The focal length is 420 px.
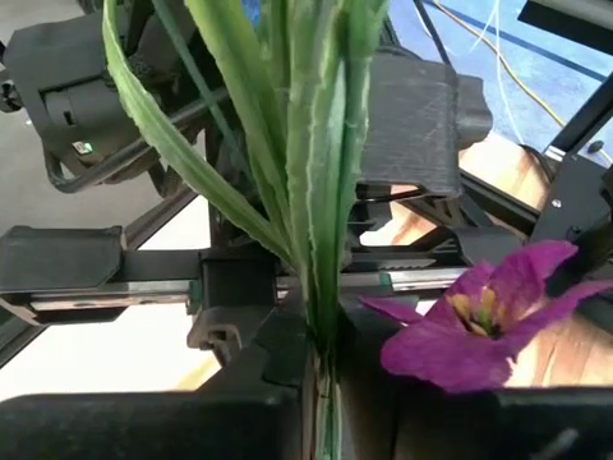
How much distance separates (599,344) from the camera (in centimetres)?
38.4

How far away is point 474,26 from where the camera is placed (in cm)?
228.8

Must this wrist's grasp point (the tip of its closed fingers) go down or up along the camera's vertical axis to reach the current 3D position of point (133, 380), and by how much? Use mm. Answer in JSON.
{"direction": "down", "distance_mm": 96}

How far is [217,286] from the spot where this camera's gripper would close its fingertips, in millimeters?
38

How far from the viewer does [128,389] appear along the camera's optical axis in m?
0.306

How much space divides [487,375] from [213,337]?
87 mm

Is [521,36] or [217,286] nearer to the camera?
[217,286]

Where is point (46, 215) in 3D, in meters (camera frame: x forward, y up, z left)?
(1.328, 0.049, 0.864)

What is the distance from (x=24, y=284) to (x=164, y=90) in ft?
0.273

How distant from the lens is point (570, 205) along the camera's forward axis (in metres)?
0.453

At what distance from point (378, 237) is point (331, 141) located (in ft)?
1.128

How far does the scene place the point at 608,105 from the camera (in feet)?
3.961

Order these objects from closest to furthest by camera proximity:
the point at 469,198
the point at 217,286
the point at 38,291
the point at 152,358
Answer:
the point at 38,291 < the point at 217,286 < the point at 152,358 < the point at 469,198

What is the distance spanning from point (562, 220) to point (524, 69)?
78.90 inches

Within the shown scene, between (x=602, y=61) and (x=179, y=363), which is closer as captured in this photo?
(x=179, y=363)

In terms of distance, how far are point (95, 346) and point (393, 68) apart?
0.319 m

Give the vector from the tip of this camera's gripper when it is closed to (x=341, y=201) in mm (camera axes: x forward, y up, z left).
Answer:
(-23, 25, -2)

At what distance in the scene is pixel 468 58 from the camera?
210.1 cm

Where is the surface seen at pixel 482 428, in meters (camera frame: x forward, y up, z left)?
(0.040, -0.019, -0.017)

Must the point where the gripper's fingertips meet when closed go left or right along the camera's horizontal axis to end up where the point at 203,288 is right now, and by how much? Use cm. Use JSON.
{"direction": "left", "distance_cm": 3.8}

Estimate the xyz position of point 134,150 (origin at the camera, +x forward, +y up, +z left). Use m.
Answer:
(0.174, 0.034, 0.074)

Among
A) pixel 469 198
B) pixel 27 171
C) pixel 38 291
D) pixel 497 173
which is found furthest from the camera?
pixel 27 171

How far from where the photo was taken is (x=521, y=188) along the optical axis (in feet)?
1.568

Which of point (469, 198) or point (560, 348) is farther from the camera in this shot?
point (469, 198)

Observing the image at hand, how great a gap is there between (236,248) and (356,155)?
2.53 inches

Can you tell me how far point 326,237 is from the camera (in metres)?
0.088

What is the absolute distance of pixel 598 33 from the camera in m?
0.648
